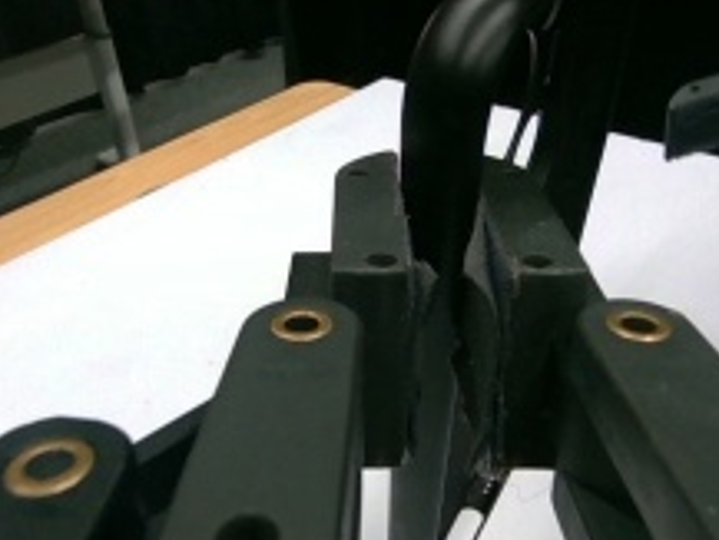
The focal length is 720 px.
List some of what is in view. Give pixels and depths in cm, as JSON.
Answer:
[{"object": "case", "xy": [475, 61], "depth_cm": 9.1}]

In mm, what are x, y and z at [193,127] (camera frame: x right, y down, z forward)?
(-500, -433, 2182)

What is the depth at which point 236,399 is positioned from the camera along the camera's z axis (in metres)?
0.066

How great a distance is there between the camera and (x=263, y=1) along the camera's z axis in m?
2.608

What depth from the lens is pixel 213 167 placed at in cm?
55.0

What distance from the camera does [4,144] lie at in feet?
6.965

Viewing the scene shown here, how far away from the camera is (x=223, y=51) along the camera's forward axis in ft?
8.446

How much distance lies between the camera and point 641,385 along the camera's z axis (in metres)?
0.066

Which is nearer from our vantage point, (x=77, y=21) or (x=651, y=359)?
(x=651, y=359)

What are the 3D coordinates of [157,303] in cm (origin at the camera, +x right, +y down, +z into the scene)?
(-11.5, 1.9, 41.5)

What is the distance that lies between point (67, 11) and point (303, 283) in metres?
2.271

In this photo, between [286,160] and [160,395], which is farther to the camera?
[286,160]

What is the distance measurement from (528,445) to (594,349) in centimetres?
2.4

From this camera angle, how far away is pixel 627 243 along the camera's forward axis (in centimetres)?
43.2

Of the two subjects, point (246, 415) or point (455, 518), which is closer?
point (246, 415)

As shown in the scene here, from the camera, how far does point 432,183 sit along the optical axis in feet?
0.323

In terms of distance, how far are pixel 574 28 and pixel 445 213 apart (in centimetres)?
5.5

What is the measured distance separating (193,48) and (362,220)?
8.443ft
